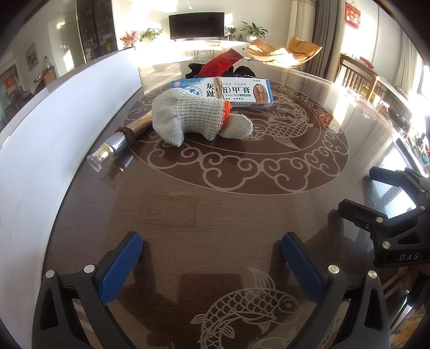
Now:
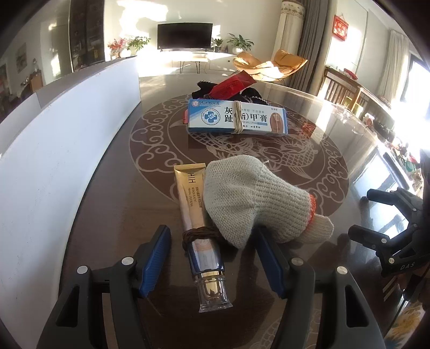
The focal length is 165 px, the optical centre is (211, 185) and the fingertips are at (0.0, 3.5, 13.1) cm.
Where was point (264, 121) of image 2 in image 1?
[246, 93]
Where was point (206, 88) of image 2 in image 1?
[196, 69]
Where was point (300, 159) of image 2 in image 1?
[289, 130]
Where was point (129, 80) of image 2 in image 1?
[126, 68]
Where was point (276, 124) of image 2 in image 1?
[260, 94]
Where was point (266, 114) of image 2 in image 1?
[248, 86]
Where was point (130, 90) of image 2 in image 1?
[128, 77]
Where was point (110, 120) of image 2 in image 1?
[106, 103]
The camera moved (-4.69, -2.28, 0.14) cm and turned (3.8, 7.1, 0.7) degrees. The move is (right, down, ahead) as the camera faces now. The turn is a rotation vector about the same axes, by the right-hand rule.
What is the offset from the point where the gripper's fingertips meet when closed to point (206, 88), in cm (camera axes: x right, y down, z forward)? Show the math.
In image 1: (196, 69)
Lens distortion: too large to triangulate
Estimated depth ≈ 23.3 cm
Right of the camera ≈ -0.7 cm
Down from the camera ≈ -15.5 cm
Offset = (right, down, depth) - fingertips = (-0.7, -15.5, 23.3) - (0.0, 3.5, 13.1) = (-0.7, -19.0, 10.2) cm
Between the fingers? no
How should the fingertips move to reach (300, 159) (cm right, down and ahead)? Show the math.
In image 1: (289, 130)
Lens distortion: noticeable, but triangulation still works here
With the camera's turn undone = (289, 130) rotated by (-3.8, -7.1, -0.7) degrees = (263, 143)
Parallax in x = 263 - 300 = -37 px
Pixels from centre = 263 - 211 = 52 px
Depth = (focal length · move right - pixels from centre · move ahead) / parallax = (165 · (-4.69) - 52 · 0.14) / (-37) = (-773.85 - 7.28) / (-37) = -781.13 / (-37) = 21.1 cm
Right of the camera ≈ 12.8 cm
Down from the camera ≈ -3.8 cm
Offset = (right, down, depth) - fingertips = (12.8, -3.8, 21.1) - (0.0, 3.5, 13.1) = (12.8, -7.3, 8.0) cm
Between the fingers? no
